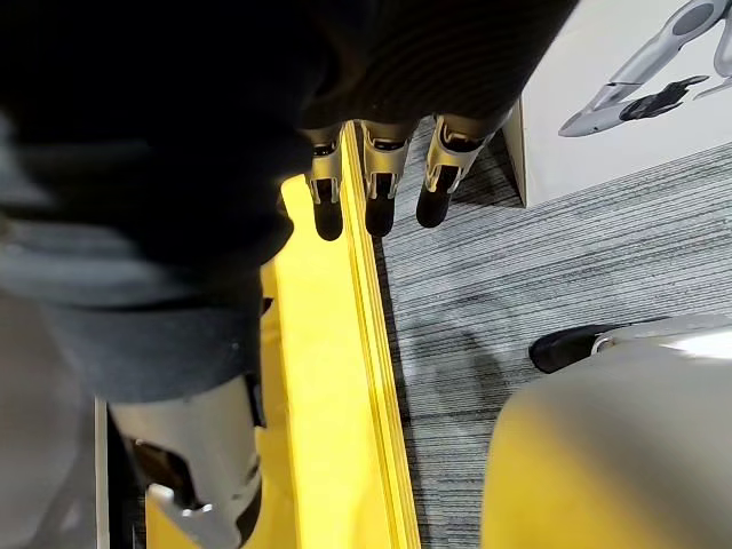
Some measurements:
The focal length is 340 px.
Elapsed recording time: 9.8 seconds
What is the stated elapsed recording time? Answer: 9.8 seconds
Please report the distance between the lens and the grey floor at (x=548, y=262). Answer: About 0.544 metres from the camera.
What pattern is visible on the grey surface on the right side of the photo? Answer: The grey surface has a pattern of fine, streaky lines in lighter and darker shades.
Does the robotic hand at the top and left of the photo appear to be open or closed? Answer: The hand appears to be open, with its visible fingers extended.
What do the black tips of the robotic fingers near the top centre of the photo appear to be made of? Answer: The black fingertips appear to be made of rubber or a similar soft plastic.
